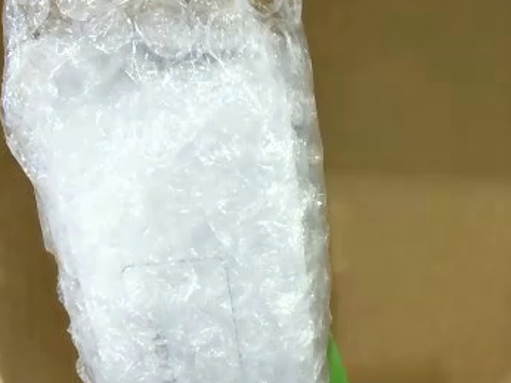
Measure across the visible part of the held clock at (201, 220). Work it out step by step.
Physical size ≈ 5.3 cm
Edge pixels: (44, 243), (325, 202)
Apparent size = sqrt((325 - 44)^2 + (243 - 202)^2) = 284 px
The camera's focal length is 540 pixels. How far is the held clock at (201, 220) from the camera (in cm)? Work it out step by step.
Depth = focal length * physical size / apparent size = 540 * 5.3 / 284 = 10.1 cm
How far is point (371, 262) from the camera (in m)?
0.201
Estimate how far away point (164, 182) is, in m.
0.091
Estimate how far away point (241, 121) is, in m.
0.087
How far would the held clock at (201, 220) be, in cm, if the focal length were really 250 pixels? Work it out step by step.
Depth = focal length * physical size / apparent size = 250 * 5.3 / 284 = 4.7 cm
